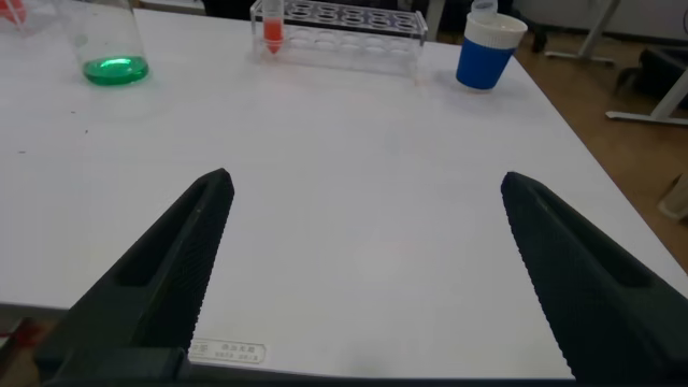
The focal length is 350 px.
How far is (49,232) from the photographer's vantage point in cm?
26.5

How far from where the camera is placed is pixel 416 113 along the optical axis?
0.449 metres

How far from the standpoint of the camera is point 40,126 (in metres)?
0.357

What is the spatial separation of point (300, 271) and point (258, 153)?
15.1 cm

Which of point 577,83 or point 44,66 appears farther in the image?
point 577,83

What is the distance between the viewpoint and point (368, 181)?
343 millimetres

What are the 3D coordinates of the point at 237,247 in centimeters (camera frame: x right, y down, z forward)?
(-8.1, 3.9, 27.1)

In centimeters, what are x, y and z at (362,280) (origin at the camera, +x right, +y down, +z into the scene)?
(1.6, 6.2, 26.1)

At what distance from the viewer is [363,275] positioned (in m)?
0.264

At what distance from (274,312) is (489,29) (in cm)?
42.6

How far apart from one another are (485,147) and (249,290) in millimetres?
308

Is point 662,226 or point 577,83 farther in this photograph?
point 577,83

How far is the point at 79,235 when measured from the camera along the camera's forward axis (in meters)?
0.265

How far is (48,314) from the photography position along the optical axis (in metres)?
0.226

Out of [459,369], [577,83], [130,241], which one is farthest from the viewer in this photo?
[577,83]

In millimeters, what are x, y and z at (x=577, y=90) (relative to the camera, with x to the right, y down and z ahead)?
(1570, -706, 2292)

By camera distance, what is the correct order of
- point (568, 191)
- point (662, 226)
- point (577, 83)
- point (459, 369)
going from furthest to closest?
point (577, 83), point (662, 226), point (568, 191), point (459, 369)

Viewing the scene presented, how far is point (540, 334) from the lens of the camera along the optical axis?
24.1cm

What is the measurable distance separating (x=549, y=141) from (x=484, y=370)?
0.324 metres

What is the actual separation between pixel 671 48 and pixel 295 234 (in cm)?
320.6

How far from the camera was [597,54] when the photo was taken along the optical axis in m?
2.839

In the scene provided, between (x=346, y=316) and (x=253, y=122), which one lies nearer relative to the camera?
(x=346, y=316)

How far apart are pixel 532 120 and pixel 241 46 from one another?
442 mm
